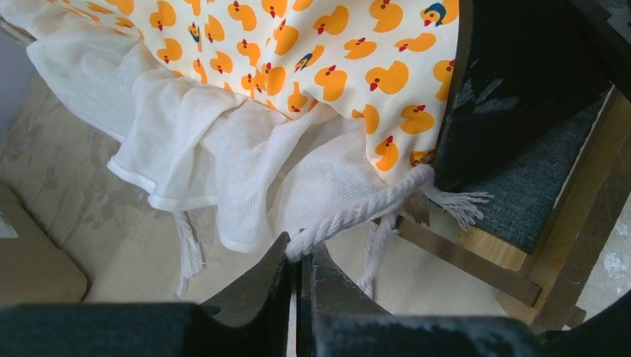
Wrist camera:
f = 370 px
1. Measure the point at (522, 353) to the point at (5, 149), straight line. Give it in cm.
56.9 cm
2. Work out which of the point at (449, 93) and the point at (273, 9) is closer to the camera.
the point at (449, 93)
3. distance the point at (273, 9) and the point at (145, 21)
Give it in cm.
8.8 cm
